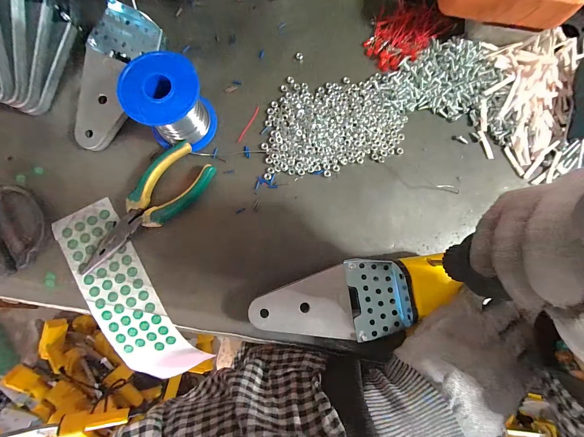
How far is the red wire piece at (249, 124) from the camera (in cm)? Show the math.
Edge pixels: (259, 107), (238, 142)
Actual size across the view ≈ 4.4 cm
Size in pixels = sqrt((259 - 238)^2 + (142 - 107)^2) = 41 px
Focal length ≈ 270 px
Depth = focal length * actual size / size in pixels = 270 * 4.4 / 41 = 29.0 cm
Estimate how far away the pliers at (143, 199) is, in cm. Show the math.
Edge pixels: (78, 272), (215, 169)
Actual size across the view ≈ 16.6 cm
Size in pixels = sqrt((215 - 78)^2 + (272 - 169)^2) = 171 px
Depth = focal length * actual size / size in pixels = 270 * 16.6 / 171 = 26.2 cm
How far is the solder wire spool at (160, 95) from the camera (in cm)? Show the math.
Edge pixels: (121, 107), (213, 107)
Actual size across the view ≈ 8.5 cm
Size in pixels = 213 - 121 = 92 px
Depth = focal length * actual size / size in pixels = 270 * 8.5 / 92 = 24.9 cm
